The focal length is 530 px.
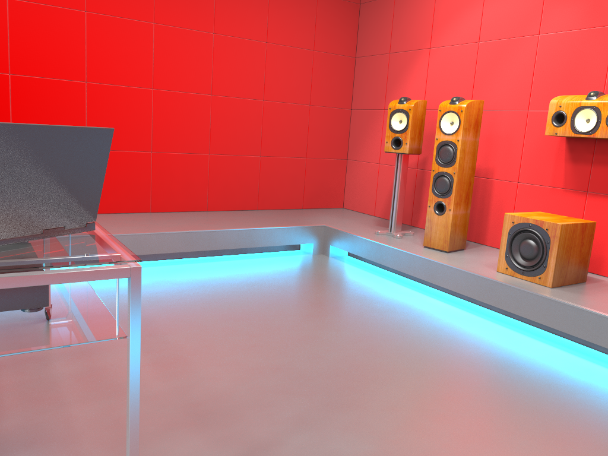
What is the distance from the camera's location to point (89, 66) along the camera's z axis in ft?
12.9

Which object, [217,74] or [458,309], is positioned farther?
[217,74]

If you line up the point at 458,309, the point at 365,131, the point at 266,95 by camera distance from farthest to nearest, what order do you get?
the point at 365,131, the point at 266,95, the point at 458,309

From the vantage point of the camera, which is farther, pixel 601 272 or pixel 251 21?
pixel 251 21

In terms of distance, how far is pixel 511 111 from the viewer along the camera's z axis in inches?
147

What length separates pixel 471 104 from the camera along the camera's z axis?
3468 millimetres

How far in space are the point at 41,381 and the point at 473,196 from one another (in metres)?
3.19

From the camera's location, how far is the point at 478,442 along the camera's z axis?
179 centimetres

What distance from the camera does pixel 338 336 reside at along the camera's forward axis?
2.65 metres

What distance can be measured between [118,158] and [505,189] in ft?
9.70

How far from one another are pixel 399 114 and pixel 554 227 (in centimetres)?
151

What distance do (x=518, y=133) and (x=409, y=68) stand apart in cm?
127

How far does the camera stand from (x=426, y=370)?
91.9 inches

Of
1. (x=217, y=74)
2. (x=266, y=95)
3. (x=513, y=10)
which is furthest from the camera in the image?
(x=266, y=95)

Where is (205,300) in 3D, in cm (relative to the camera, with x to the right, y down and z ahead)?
(-57, 42, 306)

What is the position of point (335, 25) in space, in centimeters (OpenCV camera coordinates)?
(30, -192, 499)

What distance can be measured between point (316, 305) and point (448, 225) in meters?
1.13

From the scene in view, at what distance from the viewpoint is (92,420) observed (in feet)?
5.80

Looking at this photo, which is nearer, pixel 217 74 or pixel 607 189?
pixel 607 189

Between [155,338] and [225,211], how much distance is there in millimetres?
2331

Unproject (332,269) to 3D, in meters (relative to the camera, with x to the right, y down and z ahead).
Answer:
(0.22, 0.31, 3.94)

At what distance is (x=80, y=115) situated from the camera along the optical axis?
3951 millimetres

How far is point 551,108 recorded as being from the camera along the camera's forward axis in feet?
10.7
